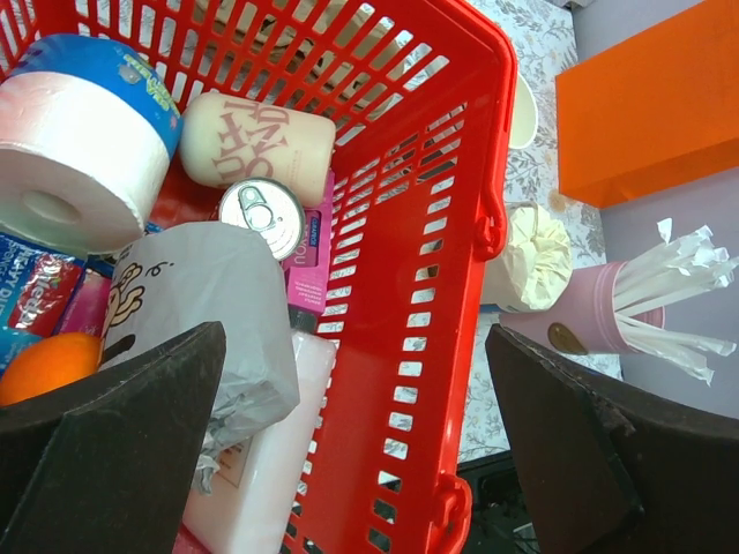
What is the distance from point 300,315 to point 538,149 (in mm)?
523

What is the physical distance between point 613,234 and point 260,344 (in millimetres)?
725

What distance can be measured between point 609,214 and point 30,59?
0.81 metres

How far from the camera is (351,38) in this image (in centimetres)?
31.2

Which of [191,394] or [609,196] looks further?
[609,196]

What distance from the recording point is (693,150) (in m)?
0.56

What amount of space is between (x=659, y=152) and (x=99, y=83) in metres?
0.64

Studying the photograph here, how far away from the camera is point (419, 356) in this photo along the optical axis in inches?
10.83

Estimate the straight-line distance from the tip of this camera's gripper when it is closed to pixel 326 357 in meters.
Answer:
0.19

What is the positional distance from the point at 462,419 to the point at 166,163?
0.877ft

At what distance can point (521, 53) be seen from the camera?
70.7cm

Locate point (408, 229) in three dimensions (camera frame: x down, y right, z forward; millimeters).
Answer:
(-38, 34, 328)

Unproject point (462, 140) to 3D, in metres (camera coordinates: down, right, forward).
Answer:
(-0.096, 0.069, 0.308)

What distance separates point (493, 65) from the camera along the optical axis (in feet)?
1.00

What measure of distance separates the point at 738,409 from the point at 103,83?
84.4cm

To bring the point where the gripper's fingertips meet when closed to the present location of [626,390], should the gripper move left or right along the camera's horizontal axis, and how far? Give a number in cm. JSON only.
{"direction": "right", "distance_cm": 5.5}

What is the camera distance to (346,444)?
300 mm

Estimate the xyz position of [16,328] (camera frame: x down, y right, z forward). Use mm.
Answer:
(30, -216, 281)

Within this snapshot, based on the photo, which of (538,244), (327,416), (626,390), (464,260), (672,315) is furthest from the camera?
(672,315)

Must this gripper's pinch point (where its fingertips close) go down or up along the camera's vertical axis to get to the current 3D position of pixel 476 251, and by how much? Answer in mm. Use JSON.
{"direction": "up", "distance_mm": 36}

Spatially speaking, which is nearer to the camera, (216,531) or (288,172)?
(216,531)

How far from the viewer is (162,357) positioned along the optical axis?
0.11m

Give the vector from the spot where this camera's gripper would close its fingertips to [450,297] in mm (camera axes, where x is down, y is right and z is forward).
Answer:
(-8, 55, 121)

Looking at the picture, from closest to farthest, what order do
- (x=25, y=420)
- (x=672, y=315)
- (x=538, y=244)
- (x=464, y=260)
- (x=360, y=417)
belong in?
(x=25, y=420) < (x=464, y=260) < (x=360, y=417) < (x=538, y=244) < (x=672, y=315)

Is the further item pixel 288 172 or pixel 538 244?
pixel 538 244

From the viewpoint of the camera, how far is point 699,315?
67.0cm

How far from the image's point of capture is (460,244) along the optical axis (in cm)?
27.8
